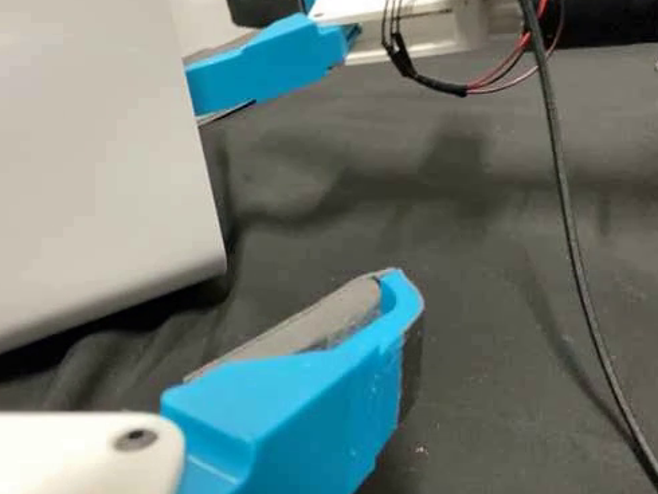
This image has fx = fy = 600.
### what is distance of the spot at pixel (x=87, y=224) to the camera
Approx. 11.9 in.

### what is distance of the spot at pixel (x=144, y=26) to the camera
Approx. 10.4 in.

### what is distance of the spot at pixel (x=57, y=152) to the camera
Approx. 10.9 in.

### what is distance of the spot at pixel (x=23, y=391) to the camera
Approx. 12.8 in.

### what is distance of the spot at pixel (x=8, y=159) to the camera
Approx. 10.6 in.

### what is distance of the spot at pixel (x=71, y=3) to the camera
Approx. 9.8 in.

